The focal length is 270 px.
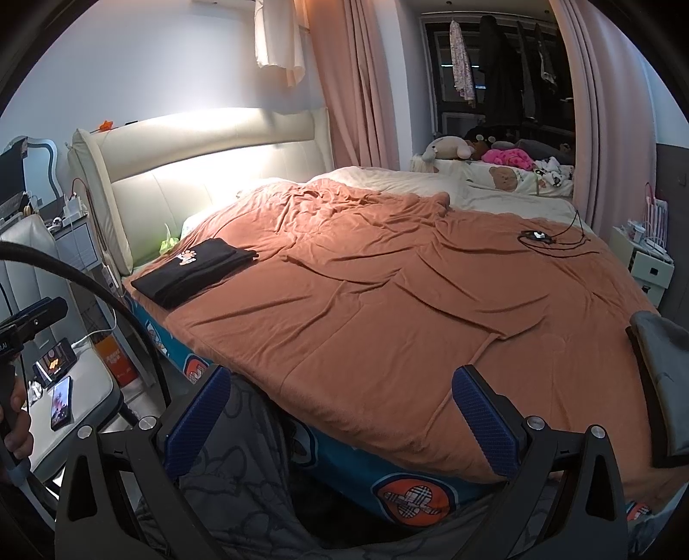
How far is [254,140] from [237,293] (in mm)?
1206

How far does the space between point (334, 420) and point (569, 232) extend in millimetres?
930

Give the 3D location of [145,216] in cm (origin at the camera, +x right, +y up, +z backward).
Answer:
(-85.3, 32.2, -92.1)

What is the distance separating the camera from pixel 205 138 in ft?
3.544

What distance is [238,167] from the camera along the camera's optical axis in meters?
1.295

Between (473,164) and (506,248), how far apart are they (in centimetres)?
105.8

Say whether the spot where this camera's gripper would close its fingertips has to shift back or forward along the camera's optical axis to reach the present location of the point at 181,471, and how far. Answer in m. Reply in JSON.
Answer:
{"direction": "back", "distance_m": 0.069}

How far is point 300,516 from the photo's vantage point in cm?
44.8

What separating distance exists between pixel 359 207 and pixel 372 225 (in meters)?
0.185

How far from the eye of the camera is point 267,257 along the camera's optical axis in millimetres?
720

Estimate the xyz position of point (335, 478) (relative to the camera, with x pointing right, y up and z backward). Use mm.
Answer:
(-14, -338, -407)

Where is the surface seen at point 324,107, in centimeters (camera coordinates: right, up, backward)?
(-13.1, 131.2, -163.3)

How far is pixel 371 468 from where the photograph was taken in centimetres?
33.9

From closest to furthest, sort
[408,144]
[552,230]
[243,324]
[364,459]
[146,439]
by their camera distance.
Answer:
[146,439], [364,459], [243,324], [552,230], [408,144]

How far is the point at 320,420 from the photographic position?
0.322m

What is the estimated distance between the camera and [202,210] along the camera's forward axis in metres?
1.158

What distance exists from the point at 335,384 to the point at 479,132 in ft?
6.984

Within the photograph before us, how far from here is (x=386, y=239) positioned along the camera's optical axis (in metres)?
0.742

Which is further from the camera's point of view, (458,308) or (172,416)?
(458,308)

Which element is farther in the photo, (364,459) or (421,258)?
(421,258)

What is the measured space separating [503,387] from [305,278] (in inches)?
17.43

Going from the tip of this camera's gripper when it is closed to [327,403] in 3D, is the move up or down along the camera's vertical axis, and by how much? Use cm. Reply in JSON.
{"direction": "down", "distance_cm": 10.2}

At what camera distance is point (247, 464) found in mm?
268

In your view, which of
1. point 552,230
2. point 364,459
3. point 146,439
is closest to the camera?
point 146,439

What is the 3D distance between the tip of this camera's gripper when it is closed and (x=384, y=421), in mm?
190

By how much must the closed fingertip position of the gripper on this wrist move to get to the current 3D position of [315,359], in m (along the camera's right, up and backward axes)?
(-0.040, -0.061, -0.245)
